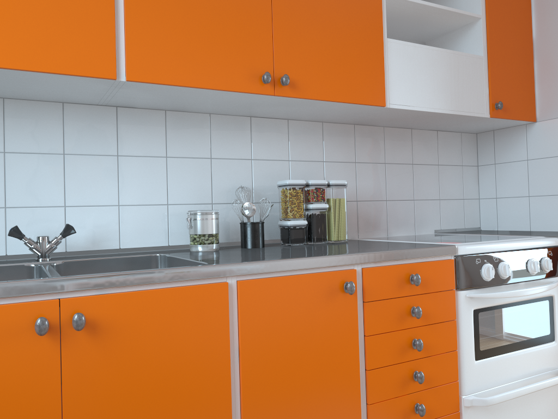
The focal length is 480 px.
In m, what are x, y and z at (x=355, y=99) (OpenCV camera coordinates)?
(0.35, -0.41, 1.89)

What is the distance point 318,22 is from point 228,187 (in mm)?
737

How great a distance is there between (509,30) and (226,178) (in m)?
1.58

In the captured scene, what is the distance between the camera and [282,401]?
4.39ft

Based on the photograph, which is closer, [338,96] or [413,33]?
[338,96]

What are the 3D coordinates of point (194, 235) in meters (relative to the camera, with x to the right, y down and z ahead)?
(-0.25, 0.11, 1.74)

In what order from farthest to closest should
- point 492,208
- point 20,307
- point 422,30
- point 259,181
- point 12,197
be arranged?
point 492,208 → point 422,30 → point 259,181 → point 12,197 → point 20,307

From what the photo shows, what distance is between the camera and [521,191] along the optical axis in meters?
2.51

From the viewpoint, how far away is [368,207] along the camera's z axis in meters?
2.36

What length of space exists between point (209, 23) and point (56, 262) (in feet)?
3.03

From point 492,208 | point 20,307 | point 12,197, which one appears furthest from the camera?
point 492,208

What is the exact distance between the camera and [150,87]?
5.12 ft

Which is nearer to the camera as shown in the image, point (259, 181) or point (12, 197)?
point (12, 197)

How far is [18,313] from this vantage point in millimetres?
1042

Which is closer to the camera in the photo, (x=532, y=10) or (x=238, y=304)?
(x=238, y=304)

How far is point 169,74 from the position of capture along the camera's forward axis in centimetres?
154

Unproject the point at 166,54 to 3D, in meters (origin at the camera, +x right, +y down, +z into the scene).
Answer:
(-0.31, -0.47, 1.54)

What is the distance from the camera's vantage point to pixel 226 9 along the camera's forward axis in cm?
164

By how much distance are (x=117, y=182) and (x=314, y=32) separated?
927mm

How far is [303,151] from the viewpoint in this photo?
7.20 feet

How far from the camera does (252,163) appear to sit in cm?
207

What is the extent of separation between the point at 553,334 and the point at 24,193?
81.7 inches

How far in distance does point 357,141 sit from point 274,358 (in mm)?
1317
